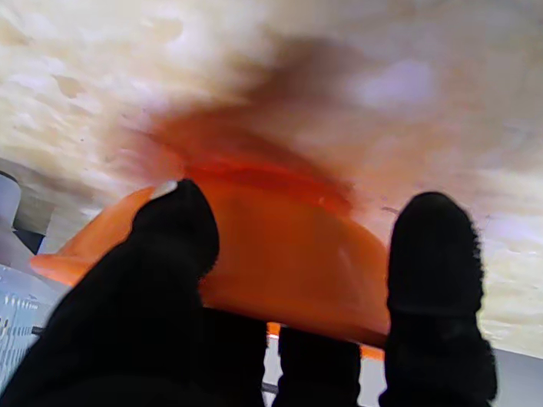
Query: Can you tell how far the spot at pixel (371, 177) is from the camera?
[1] 9.6 cm [2] 3.5 cm [3] 15.9 cm [4] 5.8 cm
Result: 3
Query: At what distance from the camera does the spot at pixel (231, 286) appear?
[1] 20.0 cm [2] 11.3 cm
Result: 2
Query: From the spot at pixel (231, 286), how far is the spot at pixel (371, 177)?
[1] 4.4 cm [2] 7.3 cm [3] 12.2 cm
Result: 2
Query: Can you tell if the spot at pixel (130, 9) is more than 5 cm away from the camera?
[1] Yes [2] No
Result: 1
Query: The spot at pixel (494, 81) and the spot at pixel (296, 134): which one is nearer to the camera?
[1] the spot at pixel (296, 134) [2] the spot at pixel (494, 81)
Result: 2
Query: Tell me the distance from the camera to the spot at pixel (286, 112).
[1] 19.1 cm [2] 13.3 cm
Result: 2
